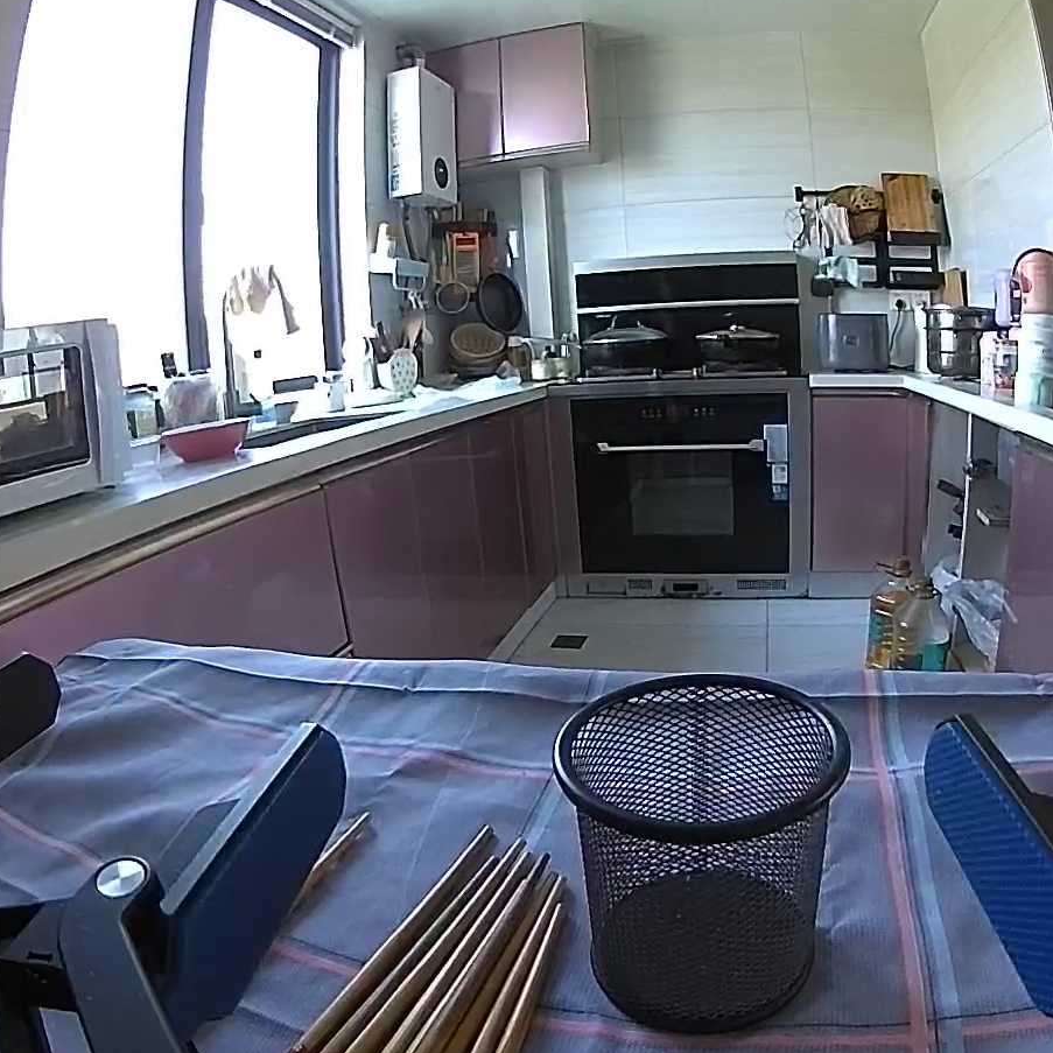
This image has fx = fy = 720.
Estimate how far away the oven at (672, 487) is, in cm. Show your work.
Actual size ≈ 87.7 cm
Endpoints: (557, 489), (807, 486)
Size in the image = √((807 - 557)² + (489 - 486)²) = 250 px
Distance from the camera = focal length × actual size / size in the image = 720 × 87.7 / 250 = 252.6 cm
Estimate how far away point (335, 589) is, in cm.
120.7
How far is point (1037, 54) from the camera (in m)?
1.337
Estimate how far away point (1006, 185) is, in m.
1.807
